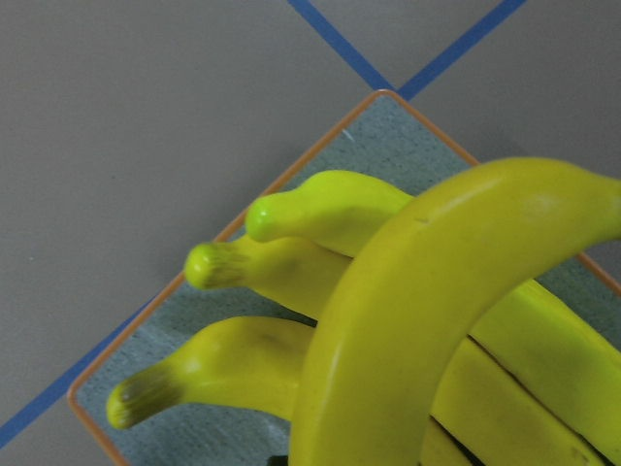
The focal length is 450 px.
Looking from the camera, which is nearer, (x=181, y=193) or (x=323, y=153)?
(x=323, y=153)

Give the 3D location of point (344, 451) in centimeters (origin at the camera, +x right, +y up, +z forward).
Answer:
(0.8, -5.2, 10.9)

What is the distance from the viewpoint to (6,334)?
274 millimetres

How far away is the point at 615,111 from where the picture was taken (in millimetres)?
270

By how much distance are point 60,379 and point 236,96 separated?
0.20m

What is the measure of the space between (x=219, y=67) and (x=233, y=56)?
0.01 meters

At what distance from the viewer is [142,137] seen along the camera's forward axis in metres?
0.29

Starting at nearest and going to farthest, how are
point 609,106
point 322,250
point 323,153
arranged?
point 322,250 → point 323,153 → point 609,106

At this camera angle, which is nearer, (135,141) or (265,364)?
(265,364)

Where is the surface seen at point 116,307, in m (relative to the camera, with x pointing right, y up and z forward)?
(-0.117, -0.044, 0.272)

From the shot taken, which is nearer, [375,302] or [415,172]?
[375,302]

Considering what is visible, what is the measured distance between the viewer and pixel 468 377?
187mm

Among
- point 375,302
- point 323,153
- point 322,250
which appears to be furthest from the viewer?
point 323,153

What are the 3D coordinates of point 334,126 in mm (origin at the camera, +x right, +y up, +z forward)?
(15, 67, 281)

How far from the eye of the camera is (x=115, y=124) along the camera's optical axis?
29.2cm

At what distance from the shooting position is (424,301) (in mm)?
111

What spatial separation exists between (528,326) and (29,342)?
0.28 meters

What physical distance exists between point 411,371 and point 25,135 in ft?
0.98

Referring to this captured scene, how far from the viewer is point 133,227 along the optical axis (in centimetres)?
28.0

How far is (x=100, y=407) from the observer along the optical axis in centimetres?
20.1

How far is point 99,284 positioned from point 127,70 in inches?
5.57

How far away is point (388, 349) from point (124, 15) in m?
0.30

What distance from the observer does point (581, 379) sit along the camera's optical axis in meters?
0.17
